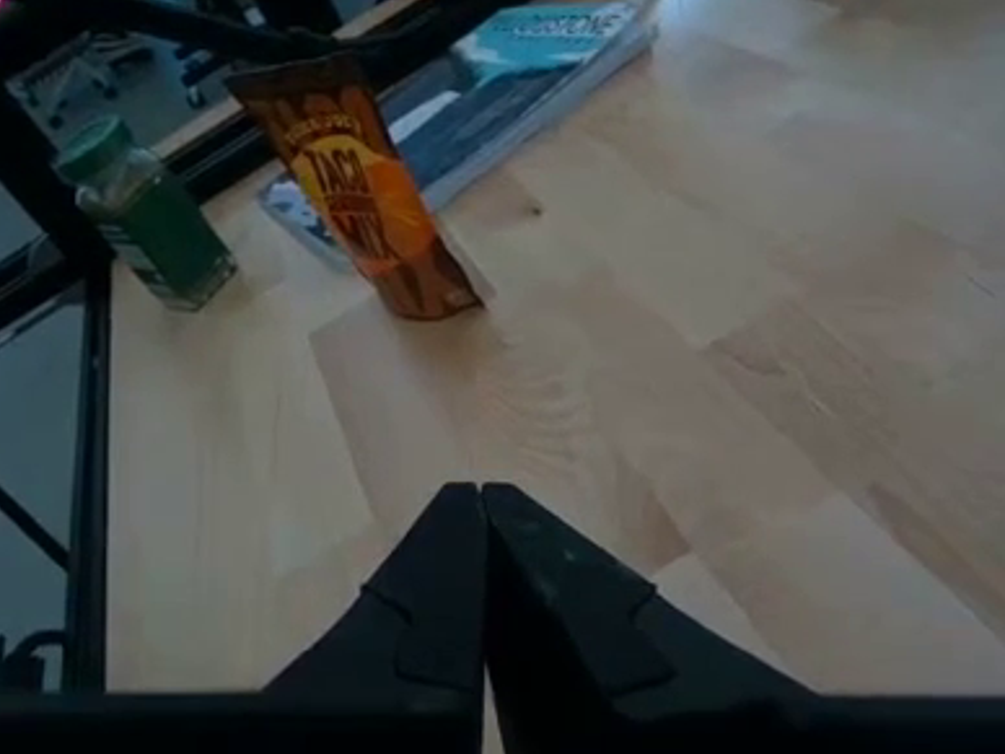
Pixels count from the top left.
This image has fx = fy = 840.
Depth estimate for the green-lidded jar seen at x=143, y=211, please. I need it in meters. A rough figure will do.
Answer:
0.46 m
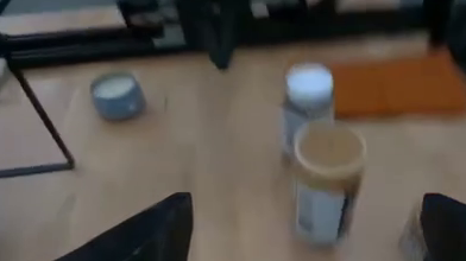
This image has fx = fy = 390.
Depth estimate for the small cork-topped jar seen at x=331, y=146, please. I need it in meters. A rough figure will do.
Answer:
0.31 m
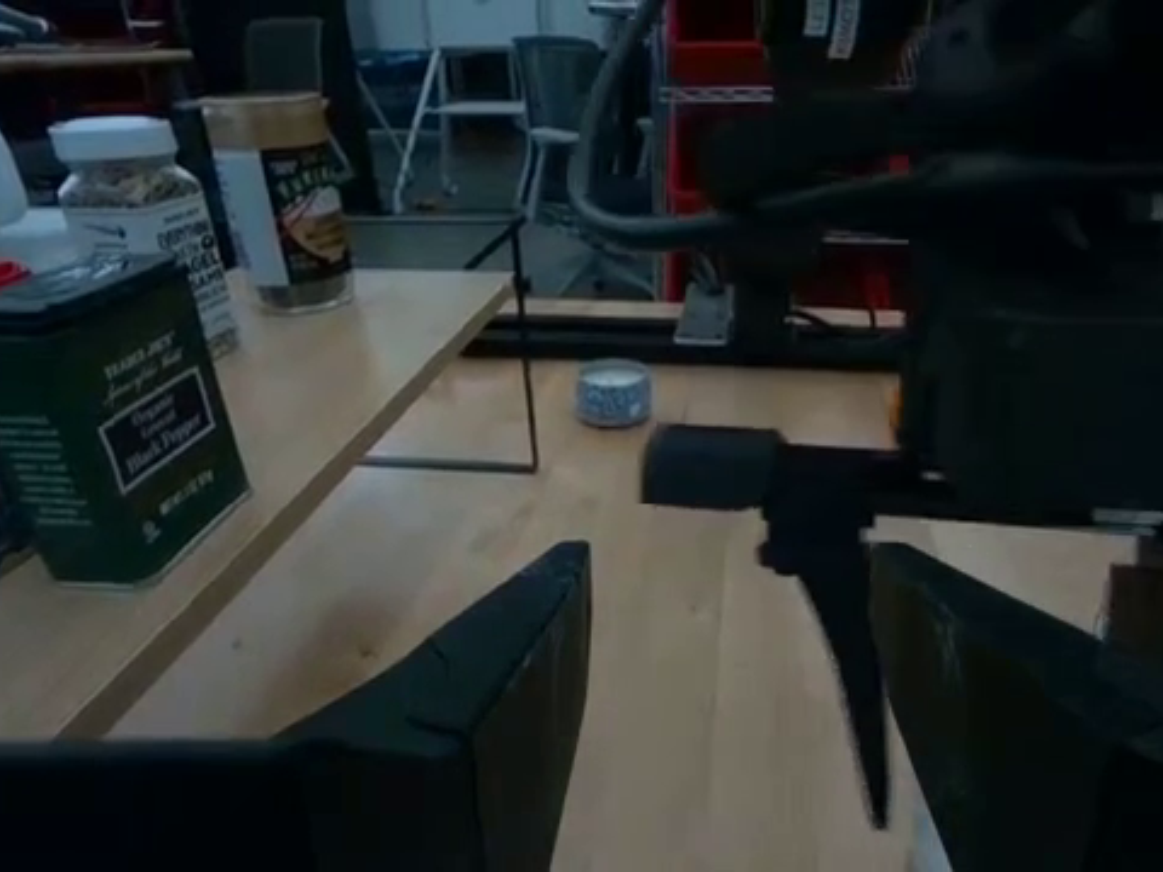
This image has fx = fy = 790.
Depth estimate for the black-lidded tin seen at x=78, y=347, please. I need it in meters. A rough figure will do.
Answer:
0.20 m
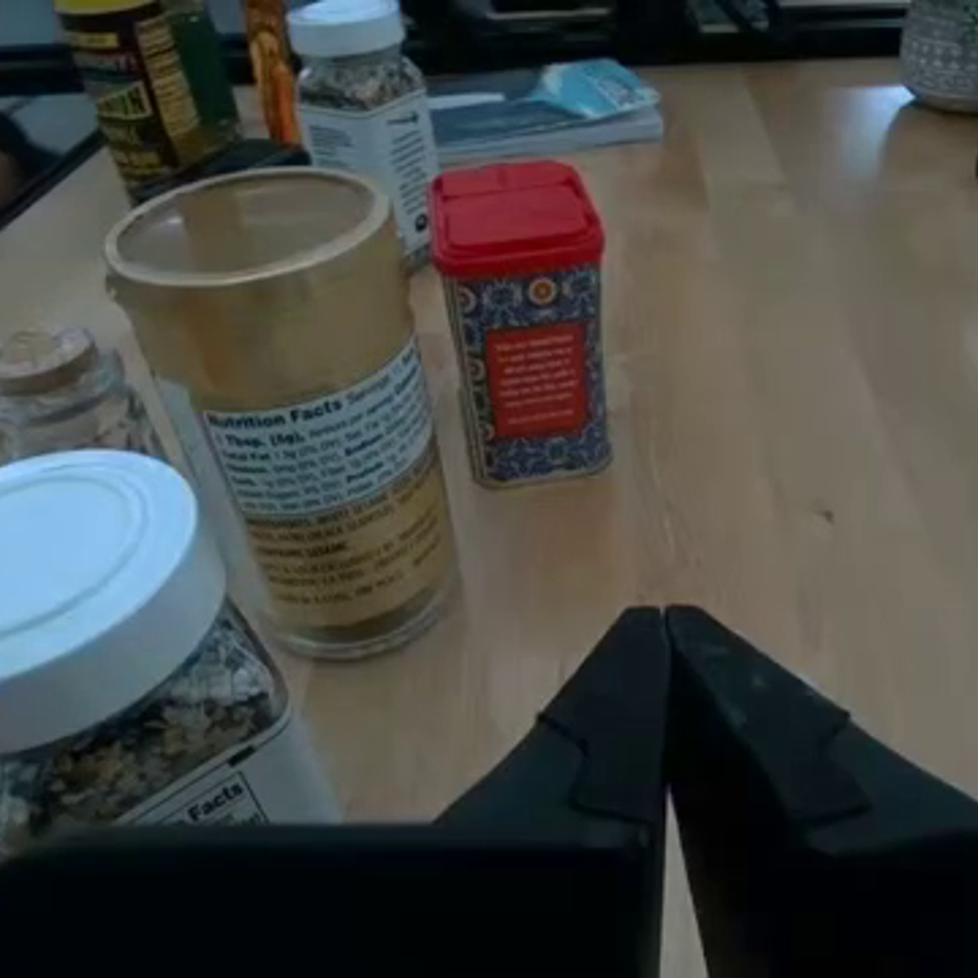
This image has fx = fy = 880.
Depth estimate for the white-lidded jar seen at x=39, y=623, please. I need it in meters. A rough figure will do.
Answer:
0.10 m
